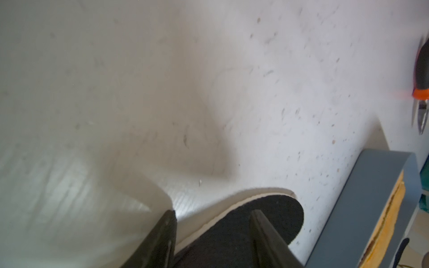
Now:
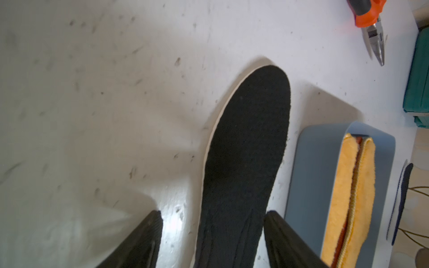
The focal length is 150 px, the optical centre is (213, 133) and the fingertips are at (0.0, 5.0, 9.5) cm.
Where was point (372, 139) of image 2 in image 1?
[404, 185]
